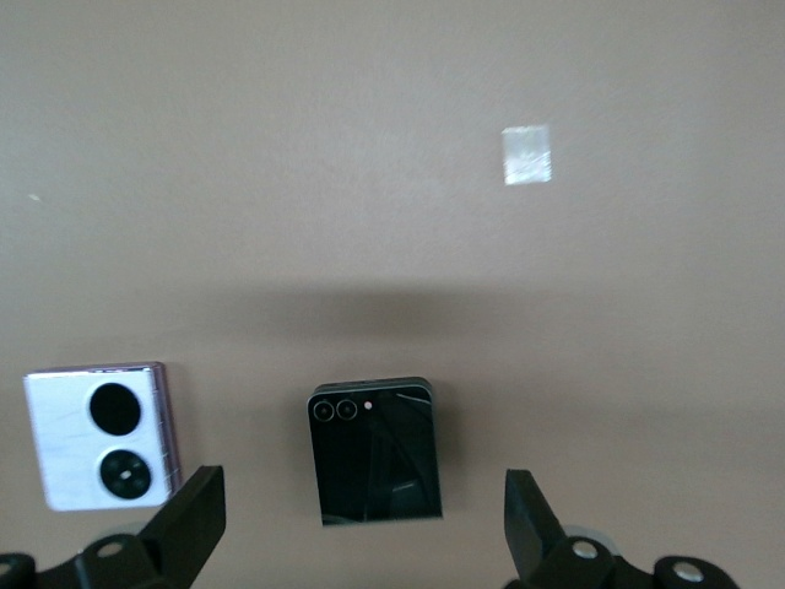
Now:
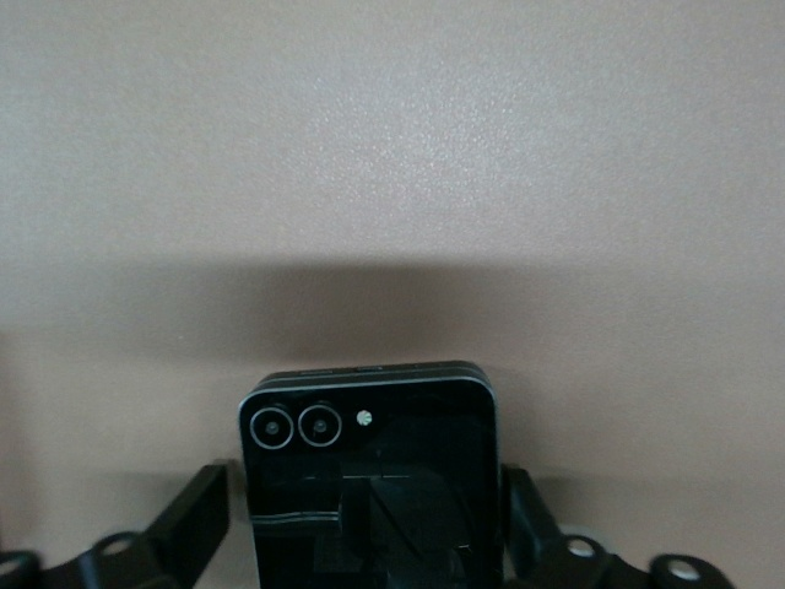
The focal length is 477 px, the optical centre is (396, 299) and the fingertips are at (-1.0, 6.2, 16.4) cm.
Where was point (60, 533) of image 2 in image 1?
[211, 442]
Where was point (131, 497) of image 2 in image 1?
[248, 419]
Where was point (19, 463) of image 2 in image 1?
[190, 407]
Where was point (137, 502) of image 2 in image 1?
[251, 422]
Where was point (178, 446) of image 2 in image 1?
[271, 388]
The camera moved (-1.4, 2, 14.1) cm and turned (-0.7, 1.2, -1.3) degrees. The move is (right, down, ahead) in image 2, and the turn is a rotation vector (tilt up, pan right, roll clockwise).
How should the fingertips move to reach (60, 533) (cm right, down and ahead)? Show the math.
In image 1: (211, 442)
Lens distortion: small
With the camera's turn undone = (211, 442) rotated by (0.7, -1.2, 1.3) degrees = (197, 432)
Shift in x = 197 − 60 = 137 px
Pixels from centre = 197 − 396 = -199 px
Depth = (focal length × move right − pixels from centre × move ahead) ÷ shift = (477 × (-1.4) − (-199) × 14.1) ÷ 137 = (-667.8 − (-2805.9)) ÷ 137 = 2138.1 ÷ 137 = 15.6 cm
Right of the camera = (x − centre x) × depth ÷ focal length = (60 − 396) × 15.6 ÷ 477 = -11.0 cm
Down from the camera = (y − centre y) × depth ÷ focal length = (533 − 299) × 15.6 ÷ 477 = 7.7 cm
Offset = (right, down, depth) − fingertips = (-11.0, 7.7, 15.6) − (-1.0, 6.2, 16.4) = (-10.0, 1.5, -0.8) cm
Between the fingers? no
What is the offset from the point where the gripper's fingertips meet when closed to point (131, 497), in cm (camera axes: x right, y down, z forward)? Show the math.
In image 1: (248, 419)
Lens distortion: small
With the camera's turn undone = (248, 419) rotated by (0.7, -1.2, 1.3) degrees = (235, 410)
Shift in x = 235 − 131 = 104 px
Pixels from centre = 235 − 396 = -161 px
Depth = (focal length × move right − pixels from centre × move ahead) ÷ shift = (477 × (-1.4) − (-161) × 14.1) ÷ 104 = (-667.8 − (-2270.1)) ÷ 104 = 1602.3 ÷ 104 = 15.4 cm
Right of the camera = (x − centre x) × depth ÷ focal length = (131 − 396) × 15.4 ÷ 477 = -8.6 cm
Down from the camera = (y − centre y) × depth ÷ focal length = (497 − 299) × 15.4 ÷ 477 = 6.4 cm
Offset = (right, down, depth) − fingertips = (-8.6, 6.4, 15.4) − (-1.0, 6.2, 16.4) = (-7.6, 0.2, -1.0) cm
Between the fingers? no
